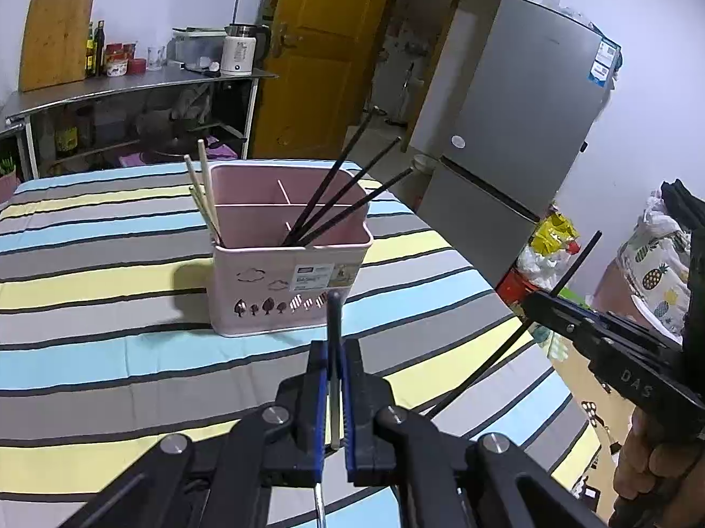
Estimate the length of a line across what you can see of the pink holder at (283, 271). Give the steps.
True span: about 17.1 cm
Edges: (290, 163), (290, 329)
Apparent span = 329 - 163 = 166 px
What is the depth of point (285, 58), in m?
1.429
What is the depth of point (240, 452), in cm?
6.5
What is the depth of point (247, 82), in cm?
138.3
